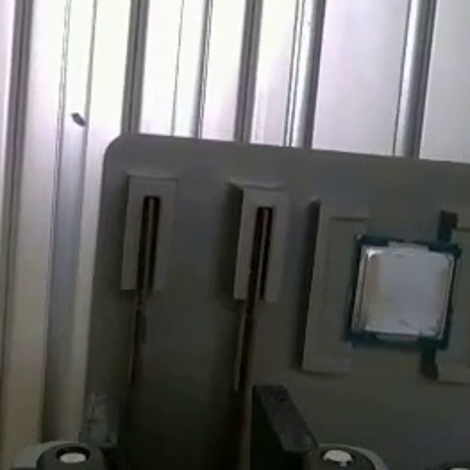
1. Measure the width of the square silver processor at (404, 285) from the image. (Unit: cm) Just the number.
3.2
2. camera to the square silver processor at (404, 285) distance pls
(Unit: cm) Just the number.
23.6
